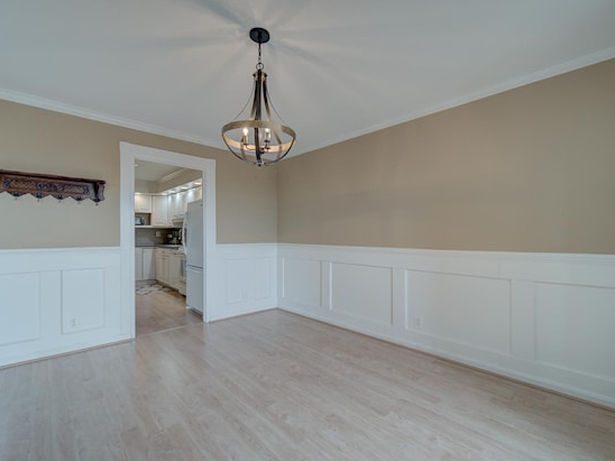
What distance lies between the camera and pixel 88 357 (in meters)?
3.03

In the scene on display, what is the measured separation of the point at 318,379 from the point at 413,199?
7.01 feet

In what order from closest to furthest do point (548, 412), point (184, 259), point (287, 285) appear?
point (548, 412) → point (287, 285) → point (184, 259)

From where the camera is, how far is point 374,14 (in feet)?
6.02

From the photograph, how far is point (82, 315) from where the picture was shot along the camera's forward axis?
10.6ft

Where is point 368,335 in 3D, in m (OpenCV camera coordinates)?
(0.78, 1.35, 3.68)

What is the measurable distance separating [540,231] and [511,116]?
106cm

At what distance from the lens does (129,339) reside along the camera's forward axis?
3510 mm

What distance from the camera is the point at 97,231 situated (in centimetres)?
335

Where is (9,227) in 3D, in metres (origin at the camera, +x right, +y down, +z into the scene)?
(-2.92, -0.03, 2.86)

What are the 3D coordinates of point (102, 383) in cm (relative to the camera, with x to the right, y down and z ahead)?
(-177, 133, 251)

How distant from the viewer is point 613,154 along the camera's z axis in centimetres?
217

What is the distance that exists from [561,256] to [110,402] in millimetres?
3761

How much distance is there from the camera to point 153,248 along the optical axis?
7534 millimetres

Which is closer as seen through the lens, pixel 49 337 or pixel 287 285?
pixel 49 337

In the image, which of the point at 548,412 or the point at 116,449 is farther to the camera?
the point at 548,412

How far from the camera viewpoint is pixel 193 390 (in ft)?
7.86

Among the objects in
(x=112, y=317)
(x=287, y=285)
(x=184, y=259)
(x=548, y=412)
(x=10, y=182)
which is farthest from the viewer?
(x=184, y=259)

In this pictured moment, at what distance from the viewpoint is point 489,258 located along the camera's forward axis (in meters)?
2.73

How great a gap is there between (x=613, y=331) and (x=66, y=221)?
5.08 meters

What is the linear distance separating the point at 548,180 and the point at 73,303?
15.7ft

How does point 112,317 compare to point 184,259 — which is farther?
point 184,259

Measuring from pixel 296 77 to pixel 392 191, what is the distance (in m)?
1.68
